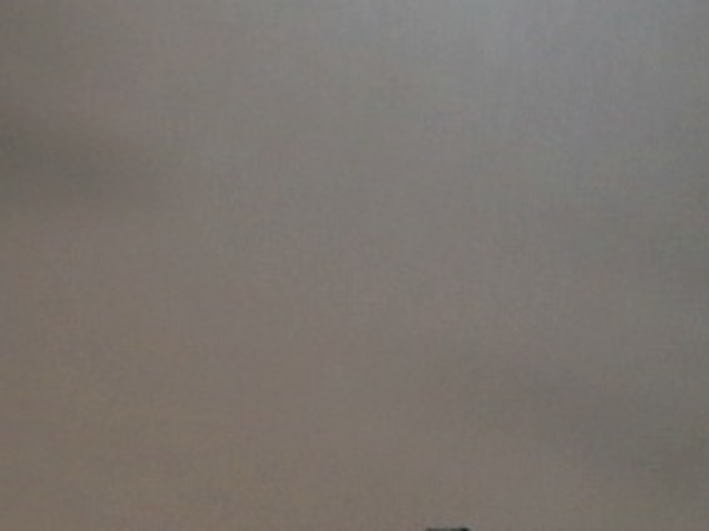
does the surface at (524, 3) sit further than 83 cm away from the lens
no
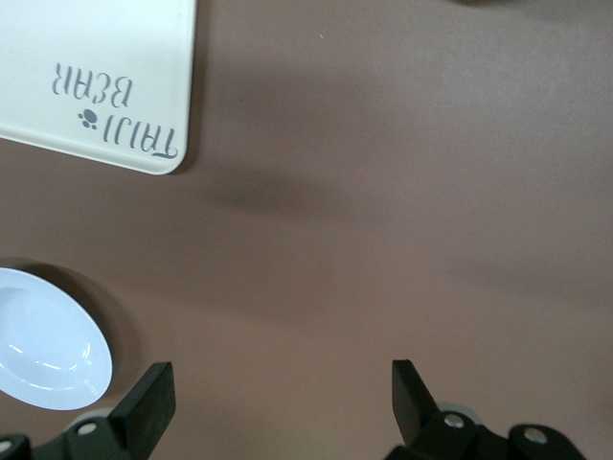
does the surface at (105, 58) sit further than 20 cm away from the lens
yes
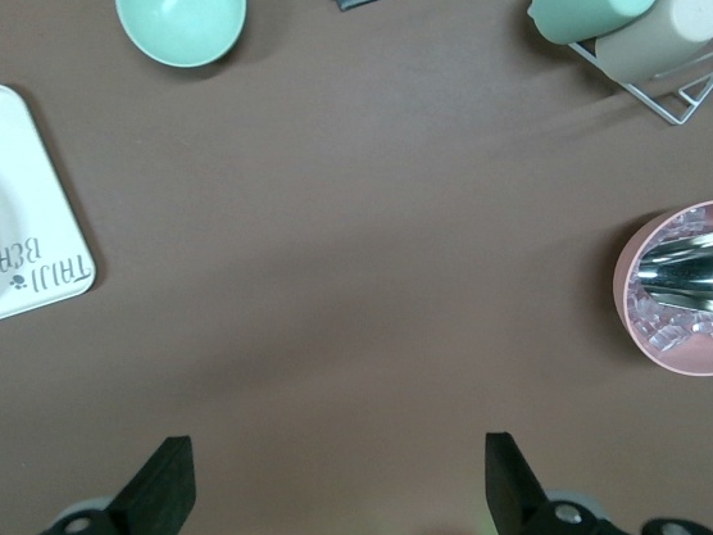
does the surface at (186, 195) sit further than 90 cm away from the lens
no
